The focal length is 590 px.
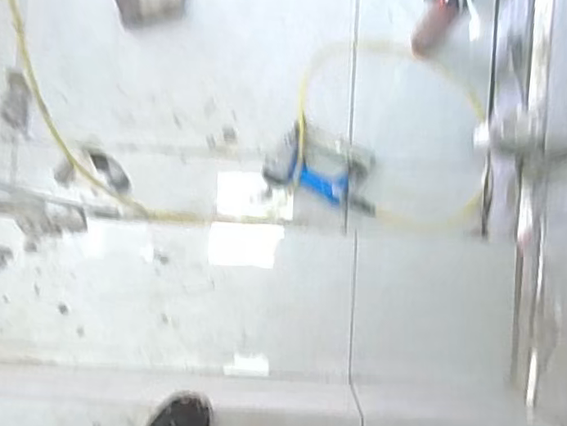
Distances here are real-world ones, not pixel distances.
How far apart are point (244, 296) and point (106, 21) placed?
748mm

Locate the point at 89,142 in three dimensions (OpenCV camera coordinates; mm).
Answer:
(-463, -167, 1414)

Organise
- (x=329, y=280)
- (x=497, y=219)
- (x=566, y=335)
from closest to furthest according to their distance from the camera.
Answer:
(x=566, y=335), (x=329, y=280), (x=497, y=219)

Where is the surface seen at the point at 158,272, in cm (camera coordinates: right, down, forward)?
(-25.1, 11.9, 118.6)

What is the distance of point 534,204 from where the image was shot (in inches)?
45.41

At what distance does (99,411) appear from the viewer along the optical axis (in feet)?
3.173

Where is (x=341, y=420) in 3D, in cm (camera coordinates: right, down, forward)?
(9.5, 33.9, 96.9)

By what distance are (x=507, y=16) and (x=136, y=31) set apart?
2.822ft

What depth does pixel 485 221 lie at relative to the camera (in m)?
1.387

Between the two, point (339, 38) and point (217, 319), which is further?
point (339, 38)

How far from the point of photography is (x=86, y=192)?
1.413 meters

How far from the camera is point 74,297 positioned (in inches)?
46.66

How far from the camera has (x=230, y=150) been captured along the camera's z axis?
1420mm

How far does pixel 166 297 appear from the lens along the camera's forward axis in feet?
3.895

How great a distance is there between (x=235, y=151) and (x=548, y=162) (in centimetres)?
68.9

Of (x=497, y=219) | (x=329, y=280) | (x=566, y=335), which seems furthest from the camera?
(x=497, y=219)

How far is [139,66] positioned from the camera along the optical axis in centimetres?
140.9

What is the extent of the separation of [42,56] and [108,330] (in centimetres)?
70.0

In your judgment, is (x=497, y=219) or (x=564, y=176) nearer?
(x=564, y=176)

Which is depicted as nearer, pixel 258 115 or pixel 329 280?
pixel 329 280

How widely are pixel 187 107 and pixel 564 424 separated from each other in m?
1.018

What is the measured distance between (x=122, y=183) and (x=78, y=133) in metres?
0.160

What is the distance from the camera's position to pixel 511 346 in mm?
1160
